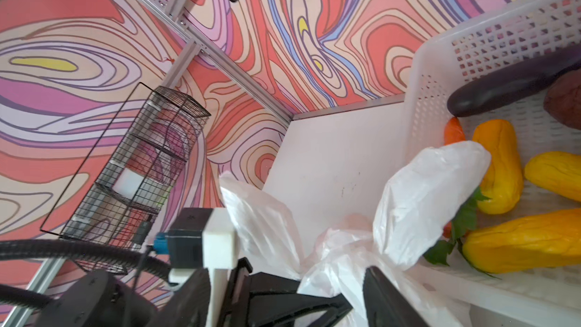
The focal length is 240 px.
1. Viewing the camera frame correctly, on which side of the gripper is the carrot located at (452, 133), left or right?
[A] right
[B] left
A
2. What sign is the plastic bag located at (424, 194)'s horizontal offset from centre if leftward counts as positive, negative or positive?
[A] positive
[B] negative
B
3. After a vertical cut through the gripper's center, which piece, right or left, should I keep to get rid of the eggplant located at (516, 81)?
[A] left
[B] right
A
